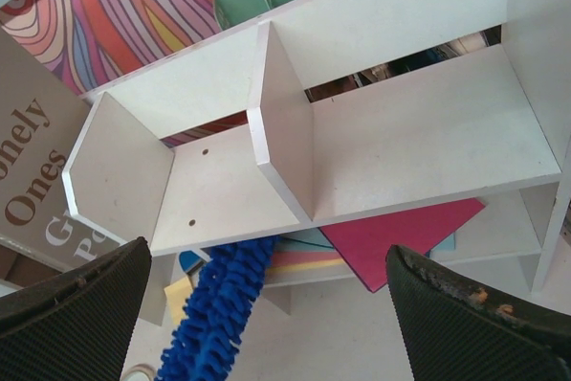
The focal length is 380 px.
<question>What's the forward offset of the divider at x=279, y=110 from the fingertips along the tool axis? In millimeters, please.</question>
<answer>169 mm</answer>
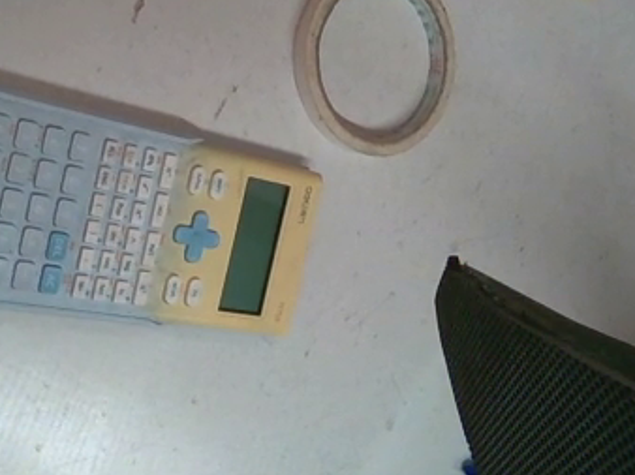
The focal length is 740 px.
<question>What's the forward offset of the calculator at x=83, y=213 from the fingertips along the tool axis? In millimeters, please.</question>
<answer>94 mm</answer>
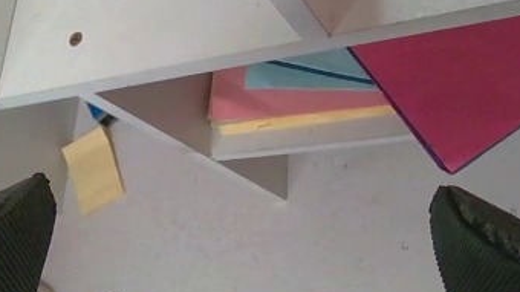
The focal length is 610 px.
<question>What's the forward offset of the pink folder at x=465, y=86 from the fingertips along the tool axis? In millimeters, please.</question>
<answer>138 mm</answer>
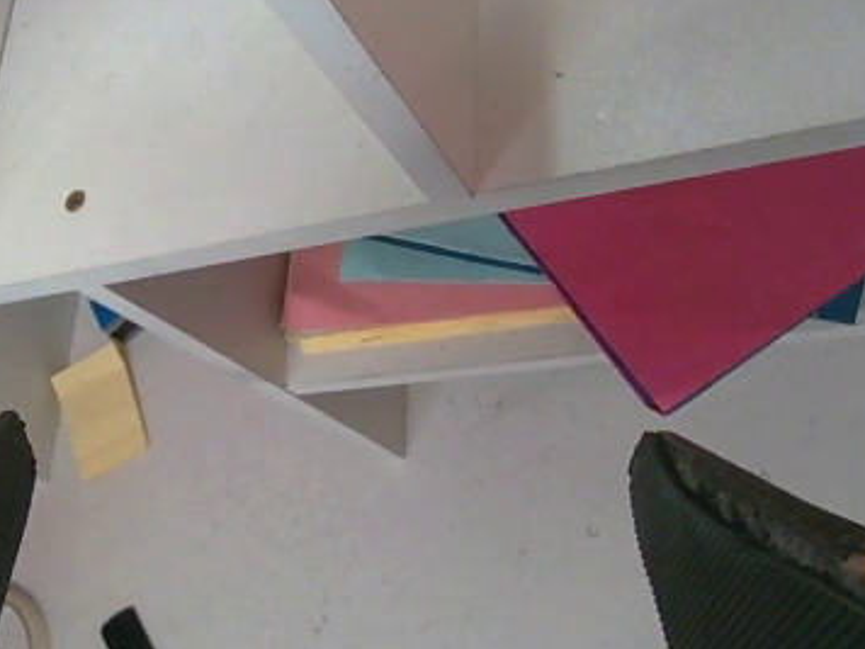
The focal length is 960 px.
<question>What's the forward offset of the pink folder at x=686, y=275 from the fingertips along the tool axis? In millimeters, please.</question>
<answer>140 mm</answer>
